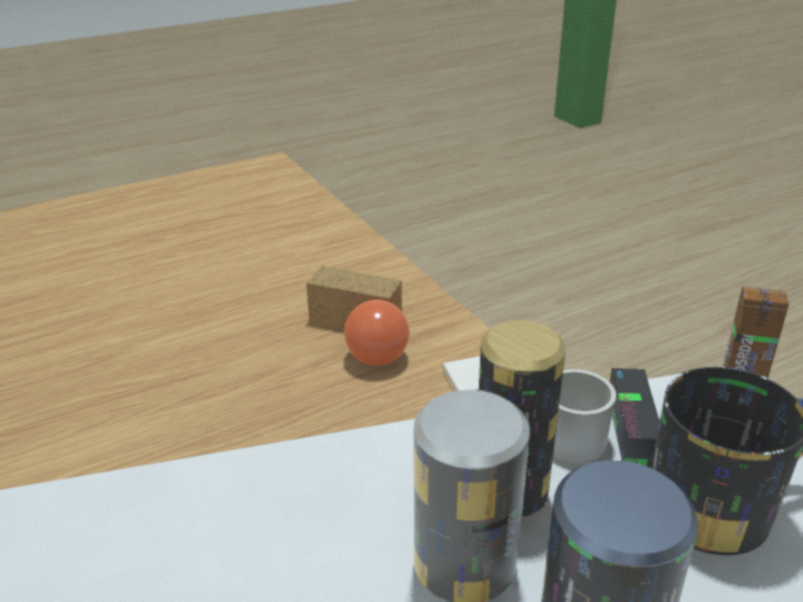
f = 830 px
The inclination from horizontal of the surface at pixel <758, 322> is 90 degrees.
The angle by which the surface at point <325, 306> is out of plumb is 0 degrees.
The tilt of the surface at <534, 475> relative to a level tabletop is 90 degrees.
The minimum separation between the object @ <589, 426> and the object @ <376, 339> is 13.4 cm.
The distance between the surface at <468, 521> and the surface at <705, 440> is 15.5 cm.
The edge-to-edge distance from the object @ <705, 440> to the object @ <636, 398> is 0.4 cm.
